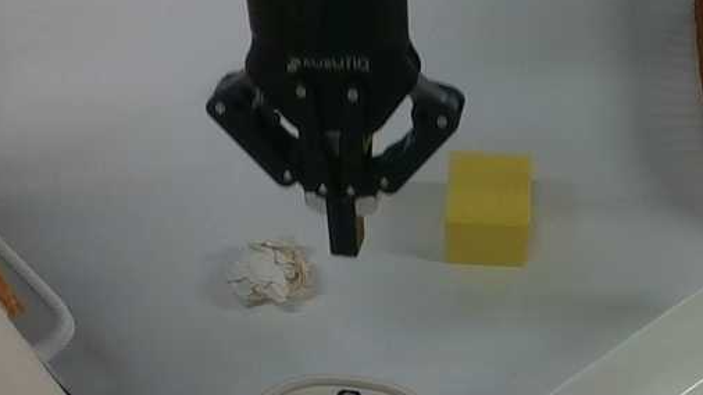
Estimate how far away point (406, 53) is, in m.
0.584
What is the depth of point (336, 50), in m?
0.555
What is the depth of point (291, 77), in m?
0.594
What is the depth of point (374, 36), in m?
0.559
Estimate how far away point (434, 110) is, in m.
0.601
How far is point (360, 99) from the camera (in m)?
0.587
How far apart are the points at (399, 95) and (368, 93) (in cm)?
1.5
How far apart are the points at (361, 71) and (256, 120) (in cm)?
6.6
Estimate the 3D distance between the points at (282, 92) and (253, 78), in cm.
1.5
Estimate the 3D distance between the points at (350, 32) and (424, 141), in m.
0.074
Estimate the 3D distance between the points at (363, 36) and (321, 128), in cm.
6.7
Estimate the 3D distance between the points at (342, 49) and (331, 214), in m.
0.110
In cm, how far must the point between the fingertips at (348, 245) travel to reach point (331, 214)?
2.9
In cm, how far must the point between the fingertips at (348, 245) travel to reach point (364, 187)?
4.6
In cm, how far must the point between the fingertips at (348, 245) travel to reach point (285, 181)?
5.5
